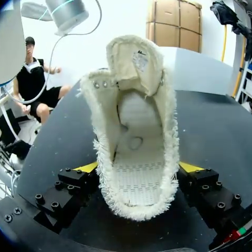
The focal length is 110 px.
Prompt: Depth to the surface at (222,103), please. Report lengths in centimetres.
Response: 26.3 centimetres

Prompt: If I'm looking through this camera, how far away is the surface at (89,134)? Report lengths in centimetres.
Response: 17.9 centimetres

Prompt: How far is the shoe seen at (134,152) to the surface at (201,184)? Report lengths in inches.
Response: 3.5 inches

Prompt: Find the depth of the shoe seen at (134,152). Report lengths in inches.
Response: 5.3 inches

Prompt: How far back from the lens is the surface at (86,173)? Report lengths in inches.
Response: 3.2 inches

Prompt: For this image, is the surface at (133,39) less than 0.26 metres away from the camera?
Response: yes

